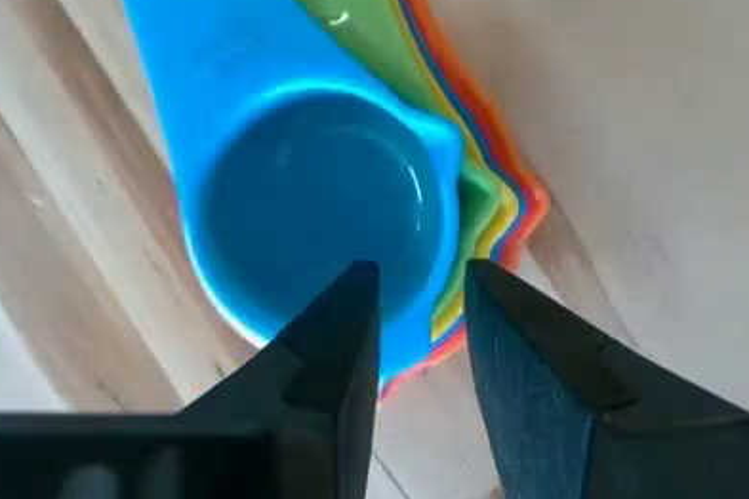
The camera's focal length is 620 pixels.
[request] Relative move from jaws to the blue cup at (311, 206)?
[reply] 0.024 meters to the left, then 0.001 meters up, then 0.037 meters forward
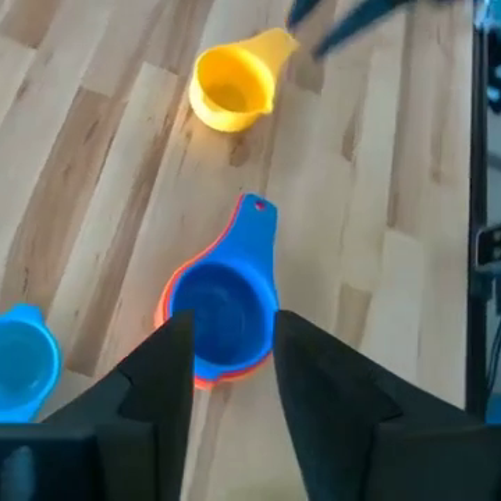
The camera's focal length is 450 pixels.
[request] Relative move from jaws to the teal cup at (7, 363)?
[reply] 0.140 meters to the left, then 0.119 meters down, then 0.164 meters forward
